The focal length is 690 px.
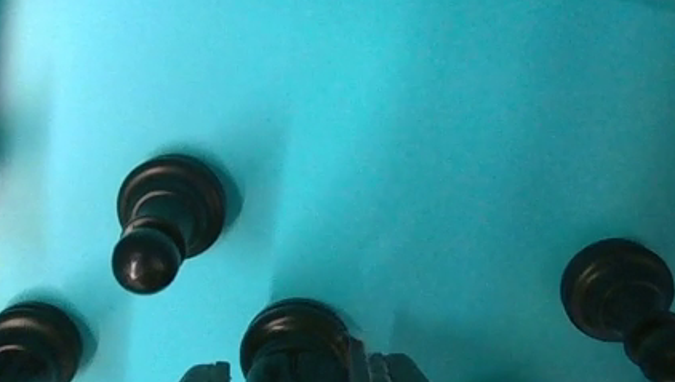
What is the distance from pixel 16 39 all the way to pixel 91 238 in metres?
0.03

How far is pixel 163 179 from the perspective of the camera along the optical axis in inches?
3.68

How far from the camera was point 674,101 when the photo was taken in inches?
3.86

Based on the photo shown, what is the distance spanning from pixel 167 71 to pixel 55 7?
0.057 ft

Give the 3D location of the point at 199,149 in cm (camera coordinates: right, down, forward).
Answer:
(-2.0, -0.6, 9.8)

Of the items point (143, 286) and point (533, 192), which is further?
point (533, 192)

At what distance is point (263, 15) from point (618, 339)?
0.223 ft

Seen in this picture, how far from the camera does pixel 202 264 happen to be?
0.10 meters

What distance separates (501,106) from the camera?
3.84 inches

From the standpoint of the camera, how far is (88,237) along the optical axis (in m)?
0.10

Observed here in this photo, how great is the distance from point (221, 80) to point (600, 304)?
0.06 m

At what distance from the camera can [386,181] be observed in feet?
0.33

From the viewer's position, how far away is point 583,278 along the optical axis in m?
0.10

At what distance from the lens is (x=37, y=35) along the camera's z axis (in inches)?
3.62

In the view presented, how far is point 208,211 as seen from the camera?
0.315ft

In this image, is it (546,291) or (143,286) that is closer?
(143,286)

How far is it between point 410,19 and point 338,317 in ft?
0.15

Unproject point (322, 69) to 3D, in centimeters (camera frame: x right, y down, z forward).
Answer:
(-0.2, -1.7, 9.5)

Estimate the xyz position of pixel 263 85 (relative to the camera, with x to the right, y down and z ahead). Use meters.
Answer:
(-0.011, -0.015, 0.095)

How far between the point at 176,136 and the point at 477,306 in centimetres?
5.2
